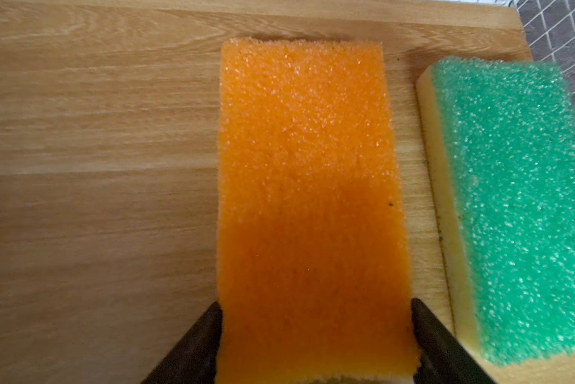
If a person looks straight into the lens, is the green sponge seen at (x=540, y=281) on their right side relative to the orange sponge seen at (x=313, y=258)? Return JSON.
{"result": "no"}
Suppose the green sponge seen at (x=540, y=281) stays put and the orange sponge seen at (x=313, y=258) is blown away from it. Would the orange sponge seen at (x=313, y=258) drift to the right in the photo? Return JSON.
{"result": "no"}
